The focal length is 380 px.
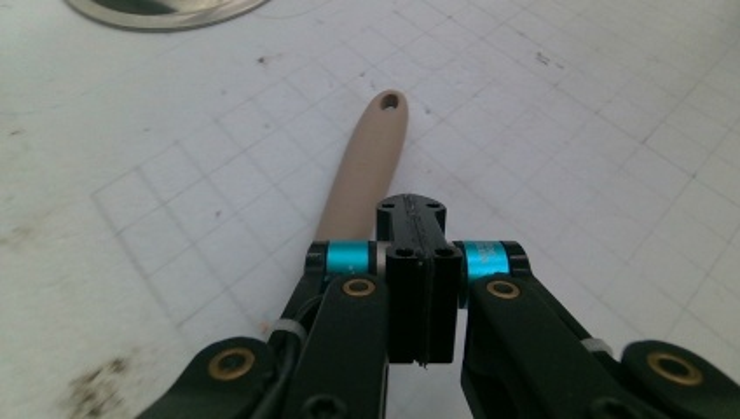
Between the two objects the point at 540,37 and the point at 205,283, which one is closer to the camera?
the point at 205,283

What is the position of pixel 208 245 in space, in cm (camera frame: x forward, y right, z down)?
(14.7, -6.3, 1.4)

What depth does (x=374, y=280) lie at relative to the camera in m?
0.07

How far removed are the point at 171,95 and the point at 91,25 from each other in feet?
0.25

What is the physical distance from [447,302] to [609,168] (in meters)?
0.13

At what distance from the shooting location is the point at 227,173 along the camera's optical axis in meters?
0.16

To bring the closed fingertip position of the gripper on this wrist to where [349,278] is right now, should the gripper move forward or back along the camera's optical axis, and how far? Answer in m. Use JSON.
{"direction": "back", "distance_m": 0.045}

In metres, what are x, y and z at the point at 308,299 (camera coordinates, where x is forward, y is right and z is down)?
(0.073, -0.012, 0.017)

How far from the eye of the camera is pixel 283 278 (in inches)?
5.55

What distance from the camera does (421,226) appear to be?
0.09m

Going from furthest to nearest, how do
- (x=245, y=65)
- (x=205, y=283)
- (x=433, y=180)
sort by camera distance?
(x=245, y=65), (x=433, y=180), (x=205, y=283)

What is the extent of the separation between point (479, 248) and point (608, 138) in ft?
0.45

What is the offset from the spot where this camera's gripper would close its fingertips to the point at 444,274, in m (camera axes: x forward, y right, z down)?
(-0.040, 0.005, 0.005)

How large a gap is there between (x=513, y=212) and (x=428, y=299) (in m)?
0.10

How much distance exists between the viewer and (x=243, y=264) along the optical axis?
14.3 cm

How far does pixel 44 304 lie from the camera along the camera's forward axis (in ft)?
0.44

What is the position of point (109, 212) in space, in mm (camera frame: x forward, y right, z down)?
(153, -106, 1)

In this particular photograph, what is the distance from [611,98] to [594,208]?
0.07 m

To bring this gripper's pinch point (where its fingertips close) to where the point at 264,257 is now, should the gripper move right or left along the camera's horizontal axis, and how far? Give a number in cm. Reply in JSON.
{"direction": "left", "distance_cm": 5.0}

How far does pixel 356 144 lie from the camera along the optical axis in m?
0.16

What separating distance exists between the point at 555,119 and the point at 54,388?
0.22 meters

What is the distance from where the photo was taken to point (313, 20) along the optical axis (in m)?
0.21

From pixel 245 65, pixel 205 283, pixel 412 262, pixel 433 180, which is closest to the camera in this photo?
pixel 412 262

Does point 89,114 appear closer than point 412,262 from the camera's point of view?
No

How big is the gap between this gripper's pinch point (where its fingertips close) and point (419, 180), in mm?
54

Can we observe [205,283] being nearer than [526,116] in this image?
Yes

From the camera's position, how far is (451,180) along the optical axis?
0.532ft
